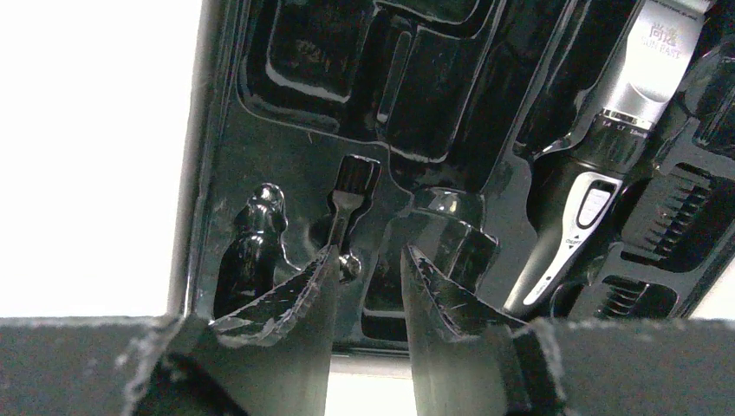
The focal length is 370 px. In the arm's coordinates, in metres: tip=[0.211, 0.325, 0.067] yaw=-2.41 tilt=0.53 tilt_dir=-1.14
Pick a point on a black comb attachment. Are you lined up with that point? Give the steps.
Black comb attachment: at (672, 212)
Spot straight below the gripper: (366, 245)
Gap right in the image ≈ 0.153 m
Gap up in the image ≈ 0.003 m
Image right, in the arm's axes = (cos(yaw), sin(yaw)) = (cos(-2.41), sin(-2.41)) = (-0.744, -0.668)
Image up, in the arm's axes = (-sin(yaw), cos(yaw)) = (0.668, -0.744)
Move = gap right × image right + gap up × image up = 0.153 × (-0.744, -0.668) + 0.003 × (0.668, -0.744) = (-0.112, -0.104) m
Target = tip + move = (0.211, 0.325) + (-0.112, -0.104) = (0.099, 0.221) m
Distance to move = √((-0.112)² + (-0.104)²) = 0.153 m
Lined up (within 0.02 m)? 0.153 ≥ 0.02, so no
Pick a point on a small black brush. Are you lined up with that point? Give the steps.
Small black brush: at (348, 195)
Spot straight below the gripper: (366, 245)
Gap right in the image ≈ -0.007 m
Gap up in the image ≈ 0.024 m
Image right, in the arm's axes = (cos(yaw), sin(yaw)) = (cos(-2.41), sin(-2.41)) = (-0.744, -0.668)
Image up, in the arm's axes = (-sin(yaw), cos(yaw)) = (0.668, -0.744)
Move = gap right × image right + gap up × image up = -0.007 × (-0.744, -0.668) + 0.024 × (0.668, -0.744) = (0.021, -0.013) m
Target = tip + move = (0.211, 0.325) + (0.021, -0.013) = (0.232, 0.312) m
Distance to move = √(0.021² + (-0.013)²) = 0.025 m
Lined up (within 0.02 m)? 0.025 ≥ 0.02, so no
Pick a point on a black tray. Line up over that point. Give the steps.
Black tray: at (260, 156)
Spot straight below the gripper: (366, 245)
Gap right in the image ≈ -0.038 m
Gap up in the image ≈ 0.041 m
Image right, in the arm's axes = (cos(yaw), sin(yaw)) = (cos(-2.41), sin(-2.41)) = (-0.744, -0.668)
Image up, in the arm's axes = (-sin(yaw), cos(yaw)) = (0.668, -0.744)
Move = gap right × image right + gap up × image up = -0.038 × (-0.744, -0.668) + 0.041 × (0.668, -0.744) = (0.056, -0.005) m
Target = tip + move = (0.211, 0.325) + (0.056, -0.005) = (0.267, 0.320) m
Distance to move = √(0.056² + (-0.005)²) = 0.056 m
Lined up already (within 0.02 m)? 0.056 ≥ 0.02, so no
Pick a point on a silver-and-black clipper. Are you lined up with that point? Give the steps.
Silver-and-black clipper: at (607, 147)
Spot straight below the gripper: (366, 245)
Gap right in the image ≈ 0.103 m
Gap up in the image ≈ 0.038 m
Image right, in the arm's axes = (cos(yaw), sin(yaw)) = (cos(-2.41), sin(-2.41)) = (-0.744, -0.668)
Image up, in the arm's axes = (-sin(yaw), cos(yaw)) = (0.668, -0.744)
Move = gap right × image right + gap up × image up = 0.103 × (-0.744, -0.668) + 0.038 × (0.668, -0.744) = (-0.051, -0.097) m
Target = tip + move = (0.211, 0.325) + (-0.051, -0.097) = (0.160, 0.228) m
Distance to move = √((-0.051)² + (-0.097)²) = 0.110 m
Lined up (within 0.02 m)? 0.110 ≥ 0.02, so no
